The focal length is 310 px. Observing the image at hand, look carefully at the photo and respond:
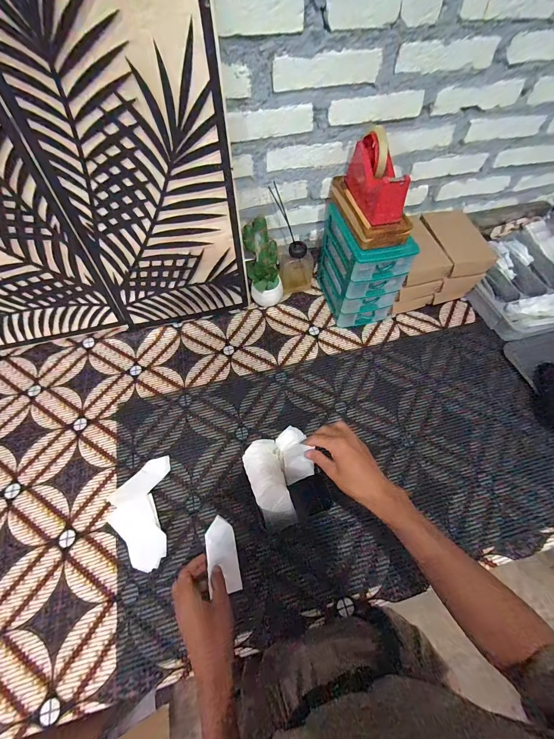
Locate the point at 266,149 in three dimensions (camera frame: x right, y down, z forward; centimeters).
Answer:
(-2.1, -41.8, 58.9)

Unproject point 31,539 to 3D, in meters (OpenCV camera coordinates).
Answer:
(-0.415, 0.287, 0.525)

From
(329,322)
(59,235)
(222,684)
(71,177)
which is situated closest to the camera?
(222,684)

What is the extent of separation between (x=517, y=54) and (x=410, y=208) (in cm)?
29.6

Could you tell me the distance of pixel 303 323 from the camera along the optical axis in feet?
2.528

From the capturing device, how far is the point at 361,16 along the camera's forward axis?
472mm

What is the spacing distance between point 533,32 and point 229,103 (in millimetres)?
548

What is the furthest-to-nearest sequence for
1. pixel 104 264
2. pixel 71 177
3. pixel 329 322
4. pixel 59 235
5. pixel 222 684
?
pixel 329 322 → pixel 104 264 → pixel 59 235 → pixel 71 177 → pixel 222 684

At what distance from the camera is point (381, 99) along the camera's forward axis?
565 millimetres

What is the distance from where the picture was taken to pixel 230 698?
33.7 centimetres

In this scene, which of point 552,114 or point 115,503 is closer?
point 115,503

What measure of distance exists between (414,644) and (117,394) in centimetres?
65.6

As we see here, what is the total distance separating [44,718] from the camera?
0.411 metres

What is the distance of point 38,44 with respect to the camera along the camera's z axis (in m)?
0.393

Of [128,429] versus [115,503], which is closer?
[115,503]

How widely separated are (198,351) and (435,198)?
0.706 m

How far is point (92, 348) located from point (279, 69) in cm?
65.6

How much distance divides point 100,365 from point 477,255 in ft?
3.068

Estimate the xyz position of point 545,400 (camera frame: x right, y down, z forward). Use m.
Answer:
(0.560, 0.064, 0.645)

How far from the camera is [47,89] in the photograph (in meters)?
0.426

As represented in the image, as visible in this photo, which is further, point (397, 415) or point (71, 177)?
point (397, 415)

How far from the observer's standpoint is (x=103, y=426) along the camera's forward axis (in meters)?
0.627

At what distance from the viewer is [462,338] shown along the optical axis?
746mm
